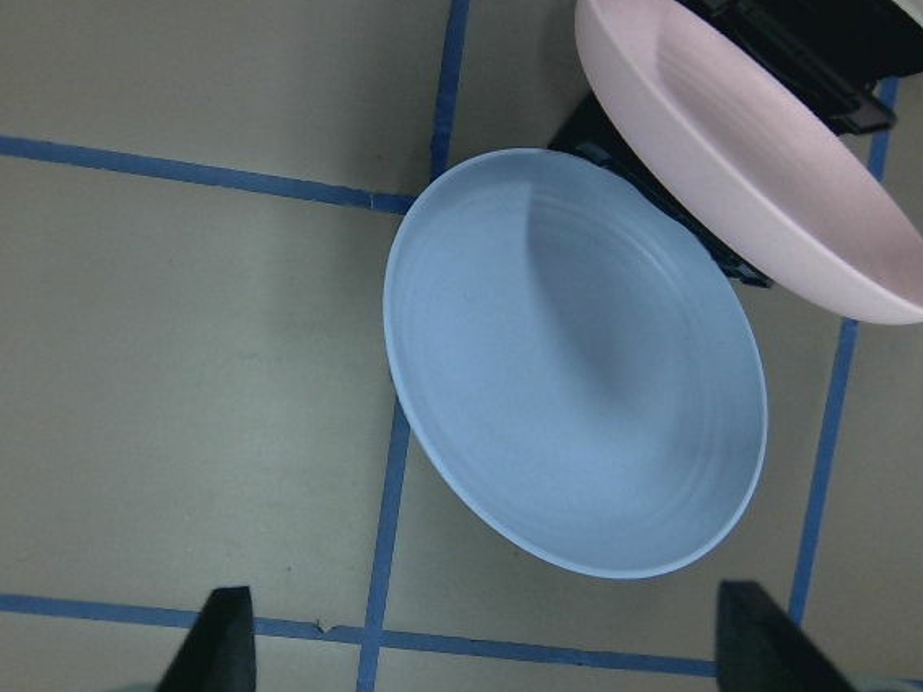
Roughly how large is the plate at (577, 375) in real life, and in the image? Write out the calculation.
Physical size: about 19.7 cm
Opposite edges: (438, 179), (710, 549)
Size in pixels = sqrt((710 - 438)^2 + (549 - 179)^2) = 459 px
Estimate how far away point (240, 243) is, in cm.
39.4
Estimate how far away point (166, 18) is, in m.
0.38
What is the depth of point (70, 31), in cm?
37.7
